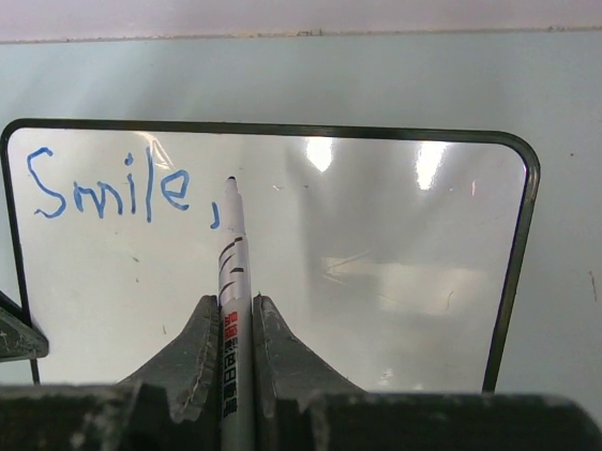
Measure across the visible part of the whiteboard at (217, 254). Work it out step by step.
Actual span ~ 29.5 cm
Endpoints: (15, 250), (520, 262)
Span in the image = sqrt((520 - 15)**2 + (262 - 250)**2) = 505 px
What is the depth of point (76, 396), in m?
0.034
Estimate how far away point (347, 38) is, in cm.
55.4
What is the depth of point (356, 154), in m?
0.229
